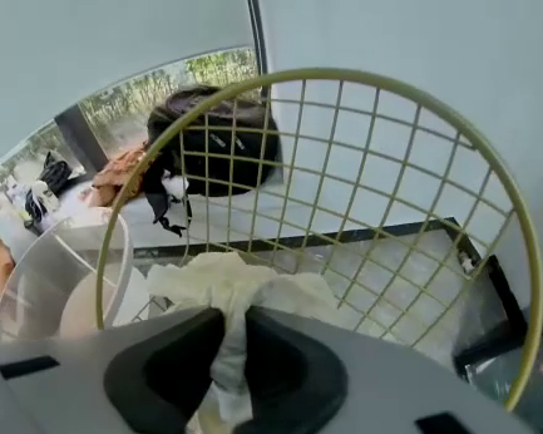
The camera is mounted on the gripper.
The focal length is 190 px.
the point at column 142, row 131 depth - 74.8 centimeters.
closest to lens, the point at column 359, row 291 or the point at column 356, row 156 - The point at column 356, row 156.
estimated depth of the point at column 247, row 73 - 66.0 centimeters.
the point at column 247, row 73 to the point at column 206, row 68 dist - 16.8 centimeters.
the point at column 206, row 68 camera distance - 60.9 centimeters.
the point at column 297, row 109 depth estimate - 44.1 centimeters.
